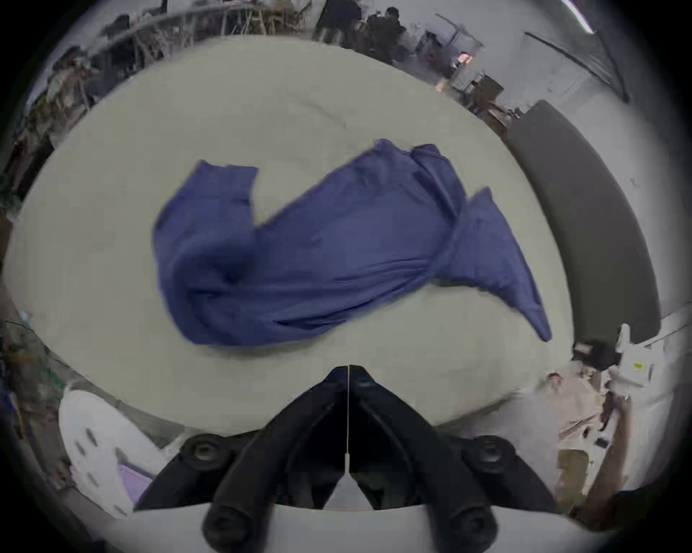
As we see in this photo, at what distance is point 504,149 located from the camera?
33.09 inches

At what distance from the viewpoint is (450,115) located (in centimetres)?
59.7

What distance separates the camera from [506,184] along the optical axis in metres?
0.557

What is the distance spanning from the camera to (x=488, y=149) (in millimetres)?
626
